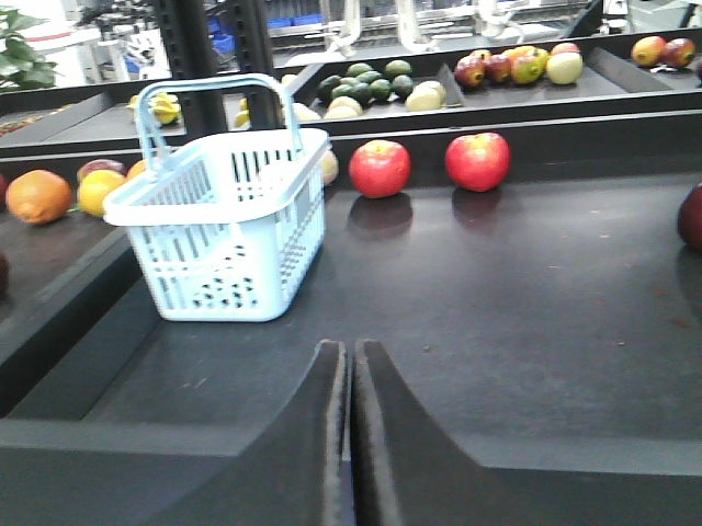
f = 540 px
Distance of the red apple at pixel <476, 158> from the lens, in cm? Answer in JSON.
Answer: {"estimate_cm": 82.8}
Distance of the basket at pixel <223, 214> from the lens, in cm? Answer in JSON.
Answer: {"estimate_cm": 51.2}
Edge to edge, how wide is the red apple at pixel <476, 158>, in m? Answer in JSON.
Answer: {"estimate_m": 0.097}
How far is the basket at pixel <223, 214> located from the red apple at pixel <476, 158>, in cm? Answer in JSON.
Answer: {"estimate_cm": 45.7}
